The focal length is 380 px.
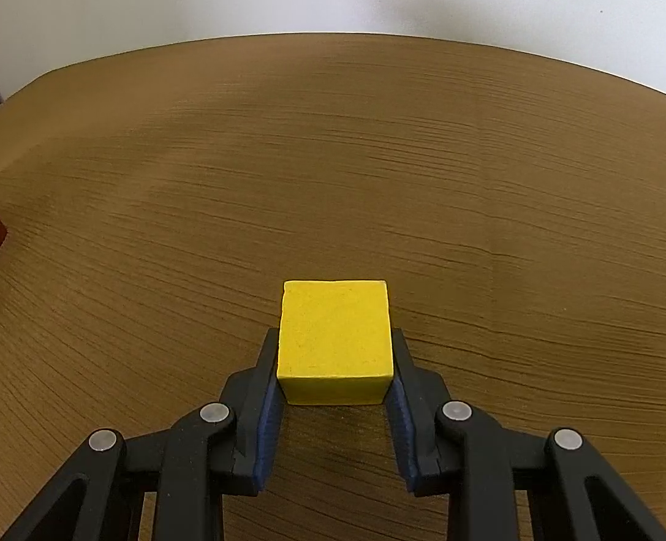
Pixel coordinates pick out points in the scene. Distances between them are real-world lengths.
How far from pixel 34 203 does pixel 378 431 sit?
0.329 m

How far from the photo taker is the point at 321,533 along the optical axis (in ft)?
0.398

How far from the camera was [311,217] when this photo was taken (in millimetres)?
216

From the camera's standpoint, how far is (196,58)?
393mm

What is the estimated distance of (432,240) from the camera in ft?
0.656

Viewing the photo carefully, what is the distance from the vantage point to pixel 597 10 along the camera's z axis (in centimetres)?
23.4

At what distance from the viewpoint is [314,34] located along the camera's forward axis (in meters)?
0.400

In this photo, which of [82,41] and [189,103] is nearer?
[189,103]

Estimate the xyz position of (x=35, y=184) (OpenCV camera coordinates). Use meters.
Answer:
(-0.286, -0.077, 0.276)

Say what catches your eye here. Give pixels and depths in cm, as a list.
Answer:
- wooden table (520,197): 21.5 cm
- yellow foam cube (333,339): 10.4 cm

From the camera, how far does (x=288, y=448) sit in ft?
0.467

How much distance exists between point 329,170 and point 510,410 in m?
0.177

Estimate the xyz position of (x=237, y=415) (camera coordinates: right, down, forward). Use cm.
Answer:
(-2.3, 3.5, 8.5)

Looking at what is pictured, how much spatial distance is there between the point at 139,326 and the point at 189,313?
0.030m

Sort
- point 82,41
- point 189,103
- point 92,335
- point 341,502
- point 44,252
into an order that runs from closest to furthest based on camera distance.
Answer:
point 341,502, point 92,335, point 44,252, point 189,103, point 82,41

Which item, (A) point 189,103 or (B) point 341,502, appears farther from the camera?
(A) point 189,103

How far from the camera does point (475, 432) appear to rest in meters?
0.073

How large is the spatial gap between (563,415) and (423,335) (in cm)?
7.7
